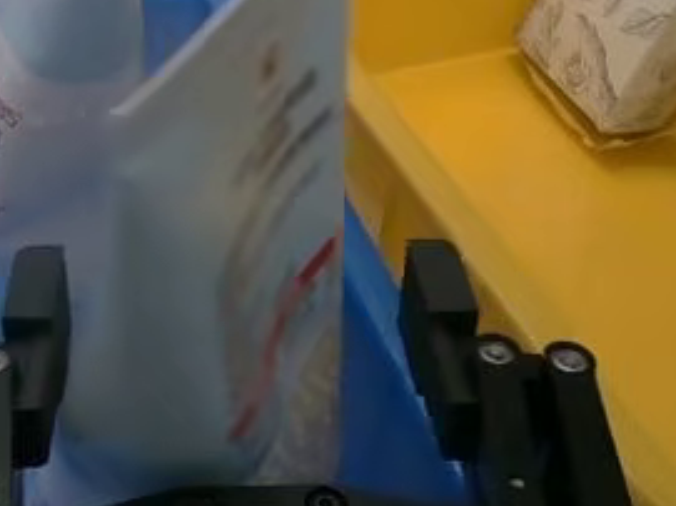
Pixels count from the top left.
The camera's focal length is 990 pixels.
Need the farther of pixel x=495, y=432 and pixel x=1, y=270 from the camera.
Answer:
Pixel x=1, y=270 is the more distant one.
Compared to pixel x=372, y=98, how much farther from the lens is pixel x=634, y=330, in m?
Answer:
About 0.04 m further away.
Depth check: is pixel x=527, y=295 in front of pixel x=33, y=350 from the camera's point of view?
Answer:
No.
Looking at this photo, what's the depth of pixel x=612, y=302, in m?
Answer:
About 0.32 m.
